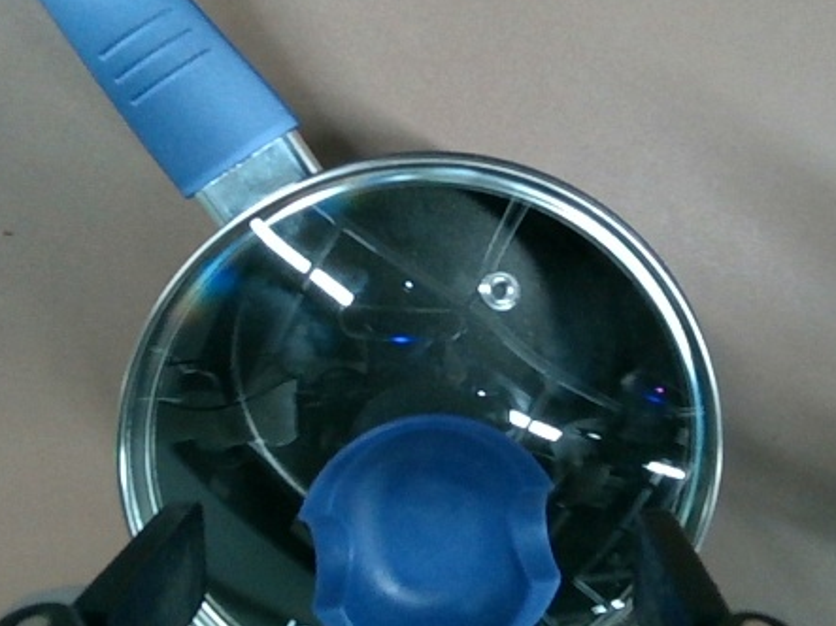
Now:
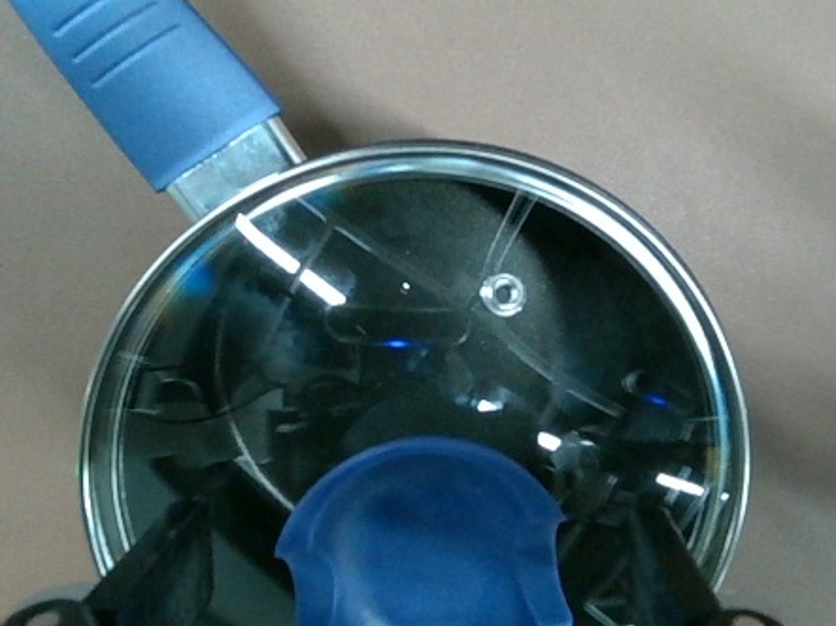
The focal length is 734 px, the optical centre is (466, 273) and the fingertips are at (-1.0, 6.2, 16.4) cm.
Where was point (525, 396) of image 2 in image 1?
[520, 386]
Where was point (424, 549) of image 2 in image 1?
[429, 515]
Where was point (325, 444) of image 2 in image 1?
[341, 423]
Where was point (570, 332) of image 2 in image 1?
[561, 327]
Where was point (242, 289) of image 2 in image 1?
[259, 287]
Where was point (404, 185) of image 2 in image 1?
[409, 192]
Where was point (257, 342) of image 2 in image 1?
[272, 336]
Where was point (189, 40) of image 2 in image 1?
[218, 62]
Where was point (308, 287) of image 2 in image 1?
[318, 285]
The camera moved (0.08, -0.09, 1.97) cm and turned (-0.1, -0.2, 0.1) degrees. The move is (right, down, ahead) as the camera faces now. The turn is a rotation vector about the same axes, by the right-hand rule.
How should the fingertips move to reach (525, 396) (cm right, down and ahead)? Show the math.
In image 1: (520, 386)
Lens distortion: small, but the point shifts too little to triangulate reliably
Estimated depth ≈ 19.8 cm
Right of the camera = (x - centre x) · depth / focal length = (525 - 466) · 19.8 / 734 = 1.6 cm
Down from the camera = (y - centre y) · depth / focal length = (396 - 273) · 19.8 / 734 = 3.3 cm
Offset = (right, down, depth) - fingertips = (1.6, 3.3, 19.8) - (-1.0, 6.2, 16.4) = (2.6, -2.9, 3.4) cm
Would the fingertips close on that exact spot? no
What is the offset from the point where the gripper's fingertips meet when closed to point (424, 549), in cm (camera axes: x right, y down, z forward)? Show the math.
In image 1: (429, 515)
Lens distortion: small
Without the rotation = (429, 515) rotated by (0.1, 0.2, -0.1) degrees = (432, 514)
Disparity in y = 514 - 549 = -35 px
Pixels from centre = 514 - 273 = 241 px
Depth = (focal length · move down - pixels from centre · move ahead) / disparity = (734 · (-0.09) - 241 · 1.97) / (-35) = (-66.06 - 474.77) / (-35) = -540.83 / (-35) = 15.5 cm
Right of the camera = (x - centre x) · depth / focal length = (424 - 466) · 15.5 / 734 = -0.9 cm
Down from the camera = (y - centre y) · depth / focal length = (549 - 273) · 15.5 / 734 = 5.8 cm
Offset = (right, down, depth) - fingertips = (-0.9, 5.8, 15.5) - (-1.0, 6.2, 16.4) = (0.1, -0.4, -0.9) cm
Would the fingertips close on that exact spot? yes
